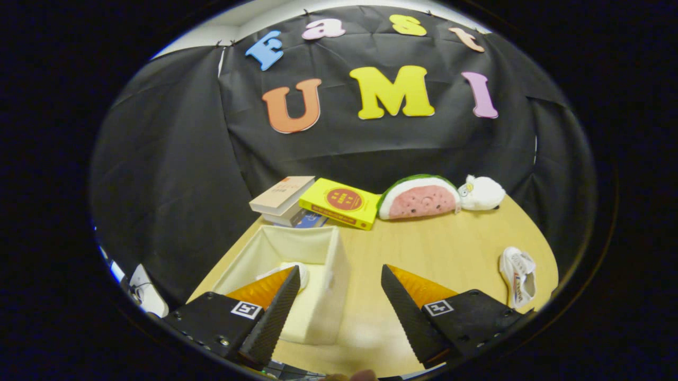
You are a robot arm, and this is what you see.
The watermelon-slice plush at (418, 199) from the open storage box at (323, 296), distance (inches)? about 17.0 in
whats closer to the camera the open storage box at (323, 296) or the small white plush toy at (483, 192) the open storage box
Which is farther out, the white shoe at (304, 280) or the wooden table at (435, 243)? the wooden table
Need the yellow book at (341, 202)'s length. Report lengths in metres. about 0.260 m
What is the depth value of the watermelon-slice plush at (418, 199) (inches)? about 20.0 in
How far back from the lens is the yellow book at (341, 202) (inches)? about 22.6 in
